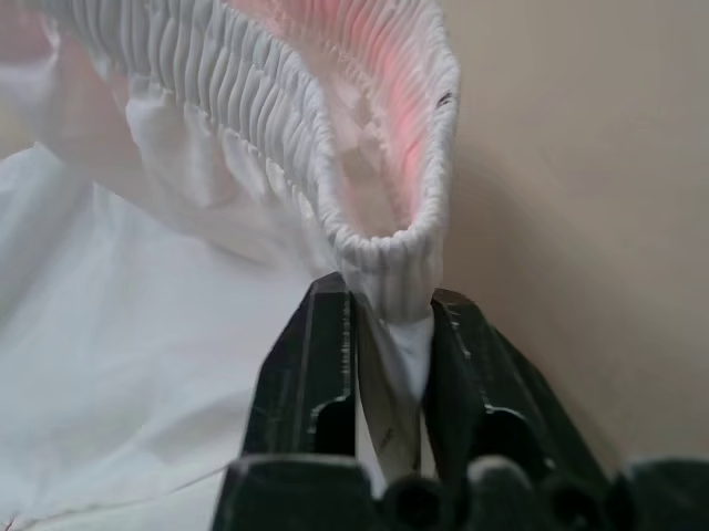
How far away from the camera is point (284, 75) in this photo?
95 mm

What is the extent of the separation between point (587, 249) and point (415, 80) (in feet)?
0.255

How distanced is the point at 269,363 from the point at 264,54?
7.1cm

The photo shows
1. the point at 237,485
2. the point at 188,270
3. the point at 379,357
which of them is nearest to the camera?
the point at 237,485

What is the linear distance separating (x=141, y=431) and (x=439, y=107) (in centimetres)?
15.3

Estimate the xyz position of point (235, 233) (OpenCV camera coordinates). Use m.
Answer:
(-0.038, -0.011, 0.148)

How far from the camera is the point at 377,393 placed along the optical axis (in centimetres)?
7.2

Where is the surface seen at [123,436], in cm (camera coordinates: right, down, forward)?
(-8.3, 6.4, 16.0)

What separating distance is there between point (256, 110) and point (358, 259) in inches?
2.23

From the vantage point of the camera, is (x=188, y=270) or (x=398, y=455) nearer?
(x=398, y=455)

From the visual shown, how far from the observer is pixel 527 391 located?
0.062 meters

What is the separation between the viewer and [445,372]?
0.220 feet

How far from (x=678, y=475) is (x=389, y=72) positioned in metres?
0.088

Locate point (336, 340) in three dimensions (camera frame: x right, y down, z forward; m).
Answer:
(-0.002, 0.011, 0.065)

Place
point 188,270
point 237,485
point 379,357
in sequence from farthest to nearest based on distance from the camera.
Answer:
point 188,270, point 379,357, point 237,485

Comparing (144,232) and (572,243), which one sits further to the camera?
(144,232)

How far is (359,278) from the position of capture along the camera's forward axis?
70mm

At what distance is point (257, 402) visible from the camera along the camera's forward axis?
0.060m

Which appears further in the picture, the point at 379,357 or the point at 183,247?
the point at 183,247

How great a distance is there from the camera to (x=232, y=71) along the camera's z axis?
0.103m

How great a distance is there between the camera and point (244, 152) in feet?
0.375

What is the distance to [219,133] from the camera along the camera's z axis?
4.64 inches
